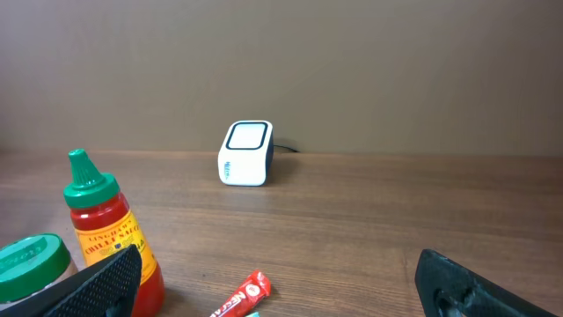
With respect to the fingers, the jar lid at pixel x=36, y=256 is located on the left.
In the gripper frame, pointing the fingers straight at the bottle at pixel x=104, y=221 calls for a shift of 15cm to the left and 8cm down.
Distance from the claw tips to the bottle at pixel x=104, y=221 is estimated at 21cm.
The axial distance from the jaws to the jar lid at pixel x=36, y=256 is 13cm.
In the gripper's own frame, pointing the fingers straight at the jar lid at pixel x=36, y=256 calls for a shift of 23cm to the left and 12cm down.
